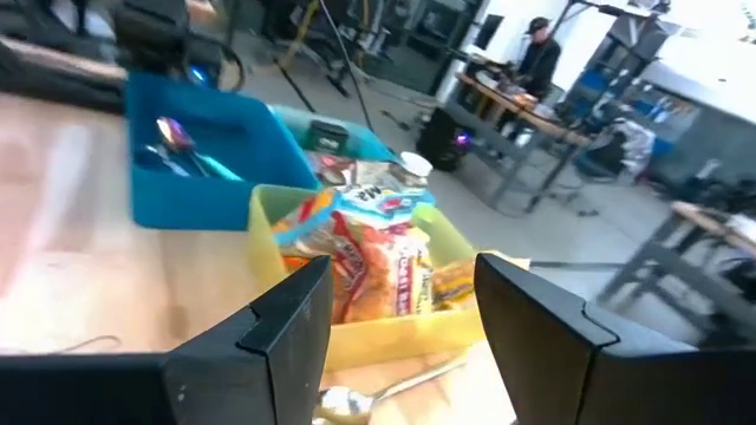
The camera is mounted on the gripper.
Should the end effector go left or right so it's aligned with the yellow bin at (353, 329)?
left
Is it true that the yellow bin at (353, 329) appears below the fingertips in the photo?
yep
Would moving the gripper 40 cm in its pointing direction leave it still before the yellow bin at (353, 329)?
nope
